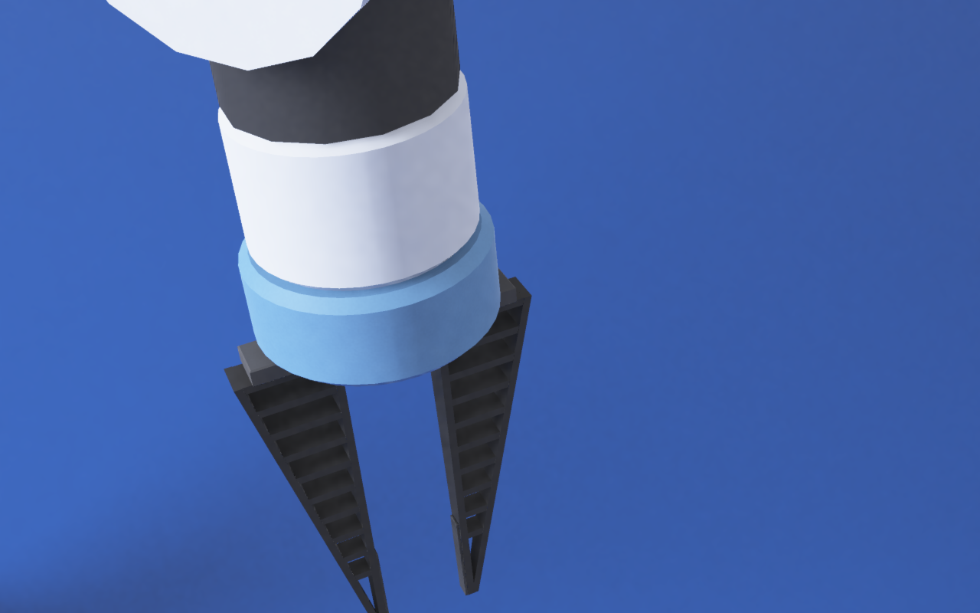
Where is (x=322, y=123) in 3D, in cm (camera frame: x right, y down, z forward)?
(-4.1, -4.5, 31.3)

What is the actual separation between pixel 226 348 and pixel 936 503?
0.54 meters

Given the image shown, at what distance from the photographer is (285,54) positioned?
288 millimetres

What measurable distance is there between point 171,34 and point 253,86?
0.03 m

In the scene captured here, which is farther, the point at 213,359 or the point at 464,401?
the point at 213,359

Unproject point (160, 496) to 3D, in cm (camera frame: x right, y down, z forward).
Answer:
(-22.4, 13.0, 86.1)

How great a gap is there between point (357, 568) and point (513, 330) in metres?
0.10

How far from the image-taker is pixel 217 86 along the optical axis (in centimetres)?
33.1

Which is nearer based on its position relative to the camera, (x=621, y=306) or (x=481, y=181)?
(x=621, y=306)

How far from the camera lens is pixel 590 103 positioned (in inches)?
50.57

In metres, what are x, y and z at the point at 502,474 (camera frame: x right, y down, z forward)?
(0.009, 0.119, 0.898)

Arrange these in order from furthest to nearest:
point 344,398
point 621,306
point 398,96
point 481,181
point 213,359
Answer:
point 481,181
point 621,306
point 213,359
point 344,398
point 398,96

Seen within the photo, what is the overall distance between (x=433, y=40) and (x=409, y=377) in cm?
9.5

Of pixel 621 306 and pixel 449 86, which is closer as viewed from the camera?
pixel 449 86

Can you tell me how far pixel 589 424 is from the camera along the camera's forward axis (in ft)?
3.09

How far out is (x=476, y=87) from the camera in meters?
1.29

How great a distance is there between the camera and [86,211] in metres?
1.09

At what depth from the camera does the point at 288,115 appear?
314 millimetres

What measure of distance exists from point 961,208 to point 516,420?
524mm

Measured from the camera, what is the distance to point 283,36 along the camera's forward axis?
0.28m

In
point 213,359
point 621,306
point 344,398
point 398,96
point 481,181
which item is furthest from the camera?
point 481,181

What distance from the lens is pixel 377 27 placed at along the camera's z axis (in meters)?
0.30

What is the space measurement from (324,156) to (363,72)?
0.95 inches
